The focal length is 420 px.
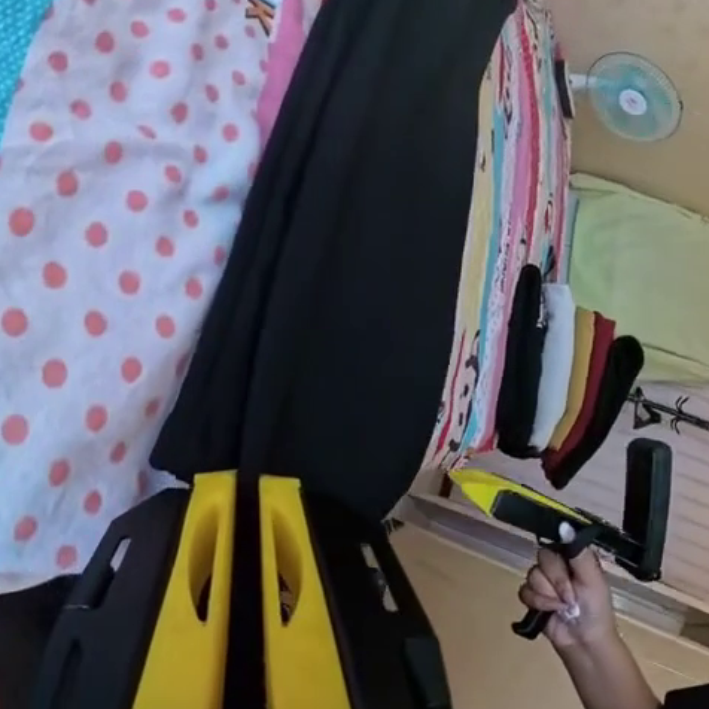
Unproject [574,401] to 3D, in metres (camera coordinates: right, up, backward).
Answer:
(0.520, -0.079, -0.948)

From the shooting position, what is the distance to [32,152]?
0.11 m

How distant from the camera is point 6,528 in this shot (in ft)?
0.31

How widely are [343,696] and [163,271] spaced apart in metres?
0.16

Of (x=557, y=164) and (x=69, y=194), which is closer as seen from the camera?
(x=69, y=194)

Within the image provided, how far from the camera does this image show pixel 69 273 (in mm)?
124

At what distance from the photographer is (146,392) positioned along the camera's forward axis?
14.9 cm

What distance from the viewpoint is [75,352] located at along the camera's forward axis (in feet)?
0.41

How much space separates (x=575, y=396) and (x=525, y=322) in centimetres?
21.4

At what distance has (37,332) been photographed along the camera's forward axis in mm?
112

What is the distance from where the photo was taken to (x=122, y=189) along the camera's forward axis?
0.14 meters

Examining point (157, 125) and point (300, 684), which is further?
point (157, 125)

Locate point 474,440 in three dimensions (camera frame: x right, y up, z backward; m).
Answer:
(0.215, -0.140, -0.734)

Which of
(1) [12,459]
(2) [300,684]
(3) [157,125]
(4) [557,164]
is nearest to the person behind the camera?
(2) [300,684]

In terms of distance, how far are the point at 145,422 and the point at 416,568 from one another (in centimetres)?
207.8

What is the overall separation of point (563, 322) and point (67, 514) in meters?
1.02

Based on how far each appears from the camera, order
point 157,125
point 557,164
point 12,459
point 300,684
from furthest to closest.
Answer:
point 557,164 > point 157,125 > point 12,459 > point 300,684

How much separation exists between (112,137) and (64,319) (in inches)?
2.89

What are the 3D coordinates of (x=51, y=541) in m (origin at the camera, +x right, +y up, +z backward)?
(-0.105, -0.060, -0.109)

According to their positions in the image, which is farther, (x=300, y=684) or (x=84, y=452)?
(x=84, y=452)

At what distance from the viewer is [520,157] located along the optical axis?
849 mm

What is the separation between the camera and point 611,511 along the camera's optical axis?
99.01 inches
